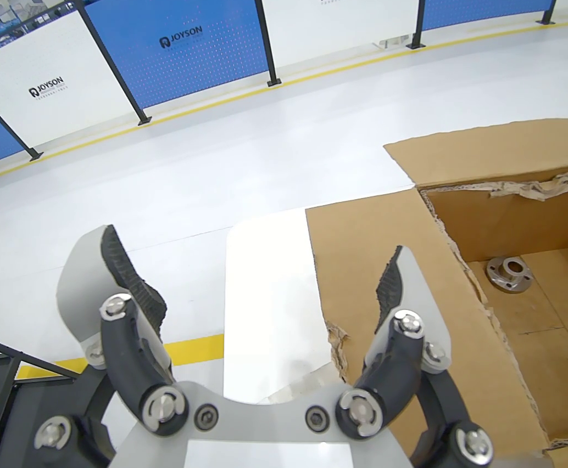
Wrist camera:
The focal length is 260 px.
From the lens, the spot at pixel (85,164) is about 224cm away.
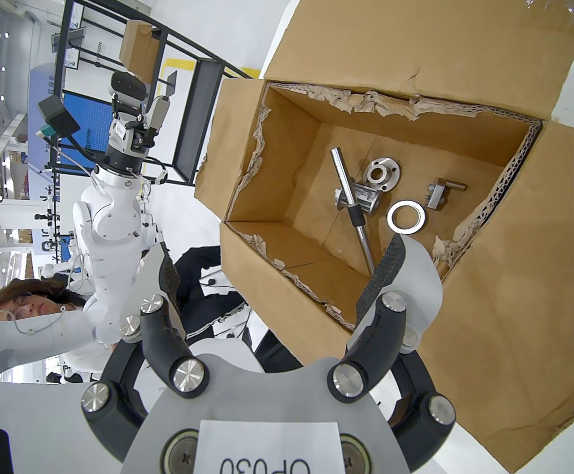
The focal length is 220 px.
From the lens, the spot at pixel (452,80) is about 16cm away.
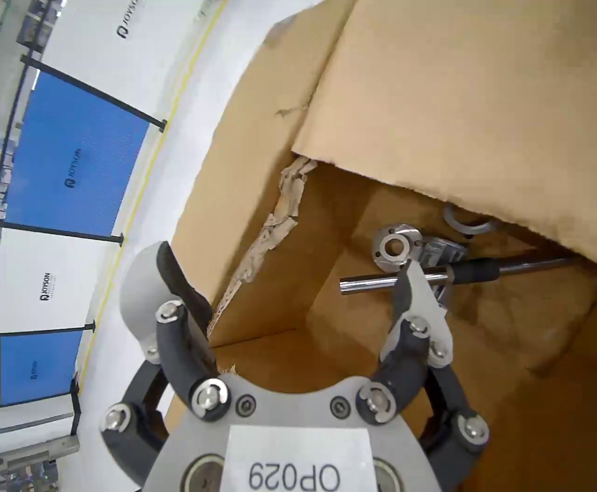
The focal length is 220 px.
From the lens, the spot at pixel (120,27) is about 172cm away.
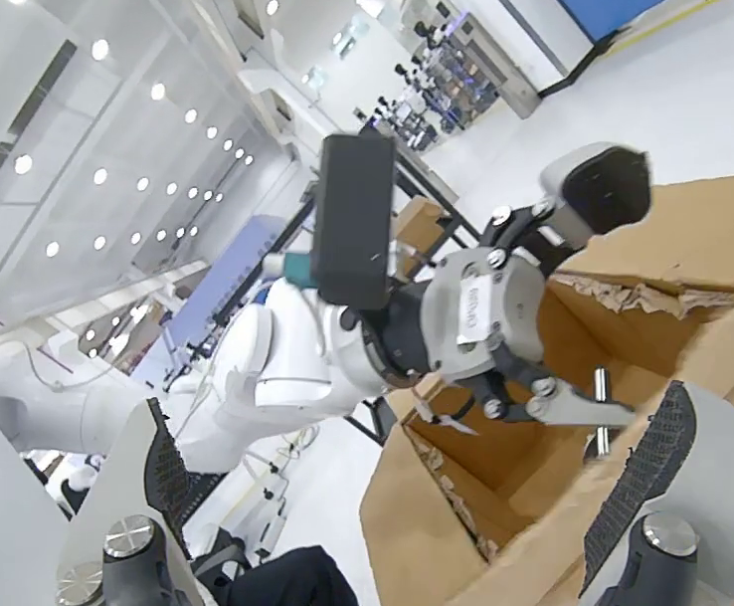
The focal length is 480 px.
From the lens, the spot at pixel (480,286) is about 28cm away.
